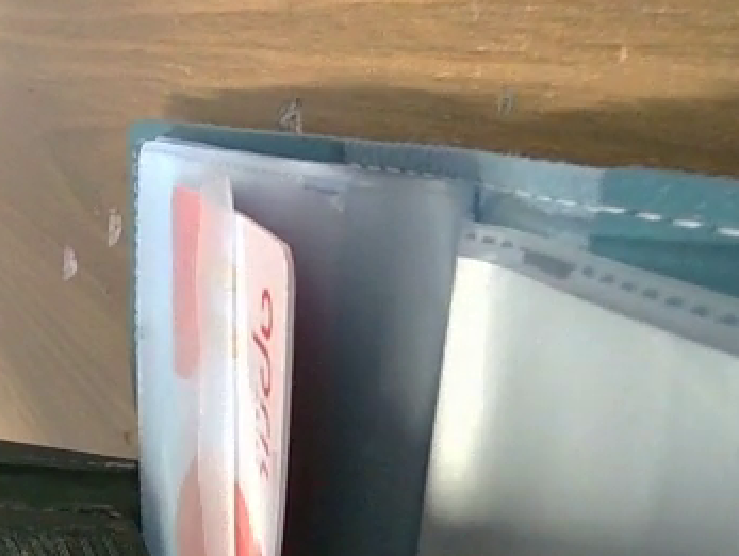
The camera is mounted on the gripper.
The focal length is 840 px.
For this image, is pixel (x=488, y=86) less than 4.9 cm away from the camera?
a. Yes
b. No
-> b
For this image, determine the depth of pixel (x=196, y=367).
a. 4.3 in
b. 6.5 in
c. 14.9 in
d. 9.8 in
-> a
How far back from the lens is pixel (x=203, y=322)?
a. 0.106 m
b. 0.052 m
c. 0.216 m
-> a
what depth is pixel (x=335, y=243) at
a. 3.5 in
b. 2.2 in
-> a
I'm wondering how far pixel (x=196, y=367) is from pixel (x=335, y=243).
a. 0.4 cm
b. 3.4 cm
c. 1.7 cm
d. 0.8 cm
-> b
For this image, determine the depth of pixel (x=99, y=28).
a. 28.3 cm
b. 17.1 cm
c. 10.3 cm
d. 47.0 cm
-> b
